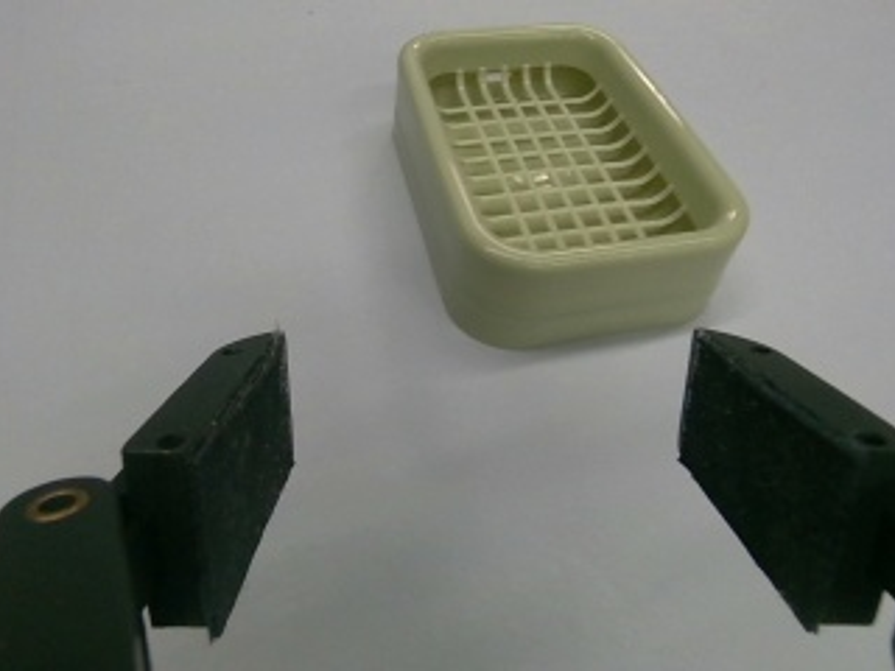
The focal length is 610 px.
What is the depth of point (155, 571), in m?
0.068
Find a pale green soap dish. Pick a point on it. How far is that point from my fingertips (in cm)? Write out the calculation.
Where the fingertips would meet: at (477, 376), depth ≈ 11.4 cm
Pale green soap dish: at (580, 202), depth ≈ 19.8 cm
Ahead = object depth − fingertip depth = 19.8 − 11.4 = 8.4 cm
Right of the fingertips ≈ 4.1 cm
Down from the fingertips ≈ -5.1 cm
Total distance = √(ahead² + right² + down²) = √(8.4² + 4.1² + (-5.1)²) = 10.6 cm
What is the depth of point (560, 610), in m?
0.134
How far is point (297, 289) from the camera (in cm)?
18.6
